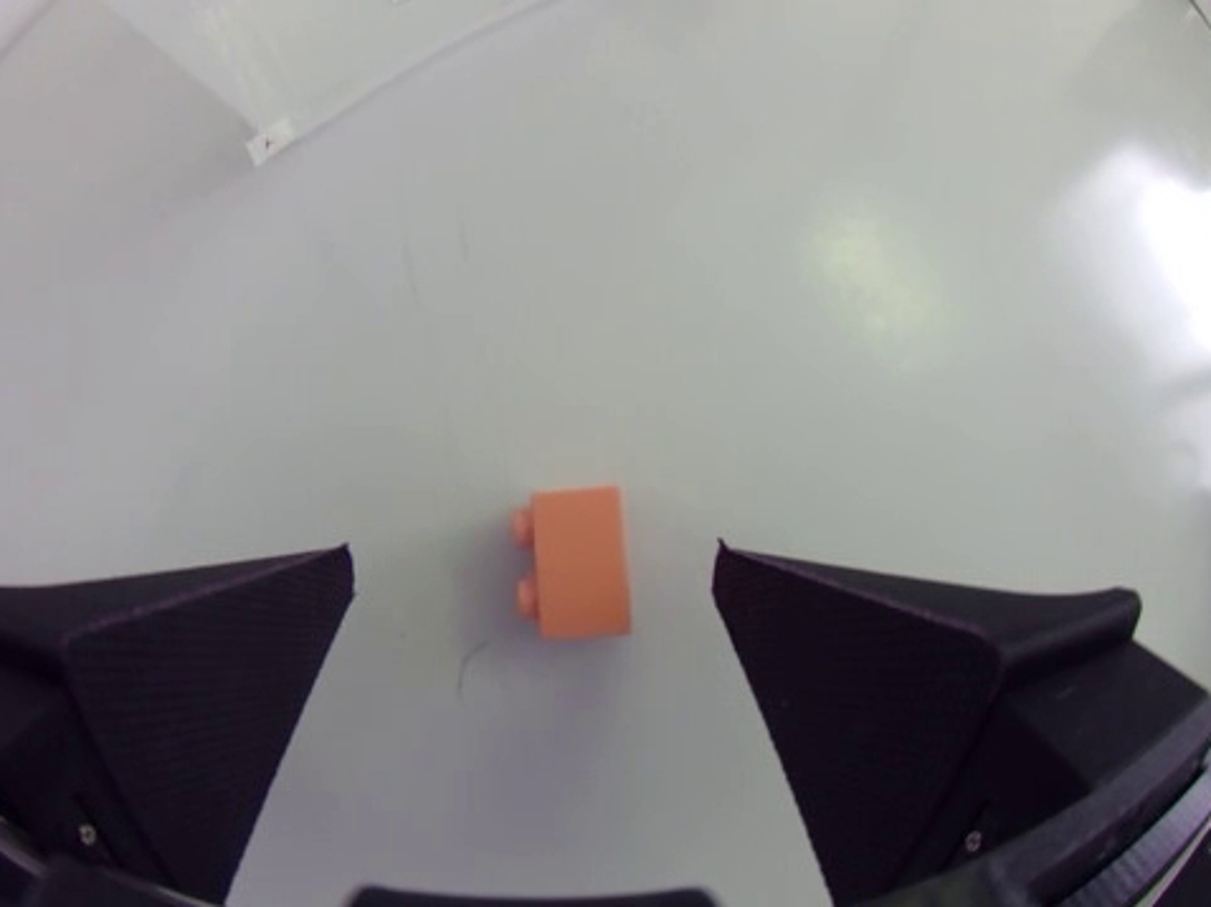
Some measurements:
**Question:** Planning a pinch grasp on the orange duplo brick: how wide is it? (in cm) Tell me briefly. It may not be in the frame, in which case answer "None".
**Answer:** Close to 2.1 cm.

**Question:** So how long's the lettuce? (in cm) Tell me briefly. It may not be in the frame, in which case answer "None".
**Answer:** None

